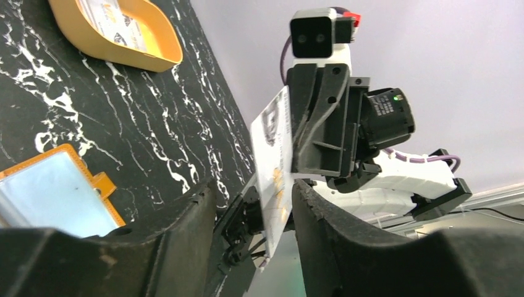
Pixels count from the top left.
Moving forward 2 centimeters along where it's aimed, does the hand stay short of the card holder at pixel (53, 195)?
yes
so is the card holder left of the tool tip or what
yes
